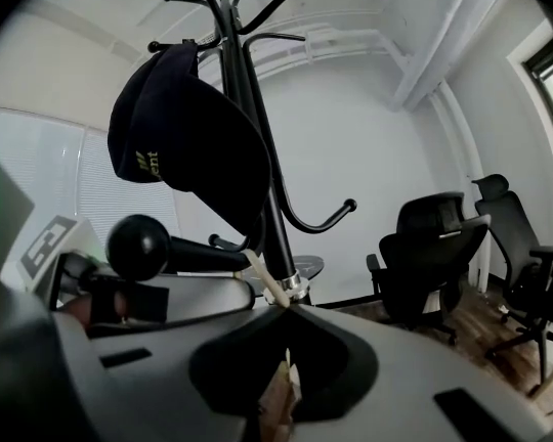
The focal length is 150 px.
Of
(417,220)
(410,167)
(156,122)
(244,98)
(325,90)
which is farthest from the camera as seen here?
(325,90)

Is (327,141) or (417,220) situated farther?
(327,141)

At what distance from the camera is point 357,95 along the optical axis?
134.8cm

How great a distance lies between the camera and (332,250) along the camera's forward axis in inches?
57.79

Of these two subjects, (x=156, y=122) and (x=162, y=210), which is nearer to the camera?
(x=156, y=122)

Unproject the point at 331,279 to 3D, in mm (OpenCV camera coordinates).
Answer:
(561, 605, 1468)

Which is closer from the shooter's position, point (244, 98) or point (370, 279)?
point (244, 98)

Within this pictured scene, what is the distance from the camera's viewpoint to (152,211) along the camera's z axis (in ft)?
4.708

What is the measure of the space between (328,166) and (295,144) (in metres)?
0.433

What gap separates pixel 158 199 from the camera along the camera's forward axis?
60.25 inches

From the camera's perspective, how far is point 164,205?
1591 millimetres

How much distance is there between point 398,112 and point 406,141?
0.376m

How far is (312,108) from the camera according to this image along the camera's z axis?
1.515 meters

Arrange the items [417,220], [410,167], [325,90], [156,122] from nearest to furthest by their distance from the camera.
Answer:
[156,122], [417,220], [410,167], [325,90]

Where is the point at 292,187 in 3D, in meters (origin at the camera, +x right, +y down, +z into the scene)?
(0.164, -0.351, 1.600)

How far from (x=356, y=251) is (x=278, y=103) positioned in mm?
1921

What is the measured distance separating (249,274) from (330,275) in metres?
0.833

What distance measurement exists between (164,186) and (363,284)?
2.478m

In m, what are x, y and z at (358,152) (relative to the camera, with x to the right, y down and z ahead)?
(0.822, -0.697, 1.378)

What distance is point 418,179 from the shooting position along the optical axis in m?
1.192

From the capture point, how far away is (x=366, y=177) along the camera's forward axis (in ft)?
4.470

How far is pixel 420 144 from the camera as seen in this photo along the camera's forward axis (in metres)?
1.167

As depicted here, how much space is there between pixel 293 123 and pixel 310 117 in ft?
0.676
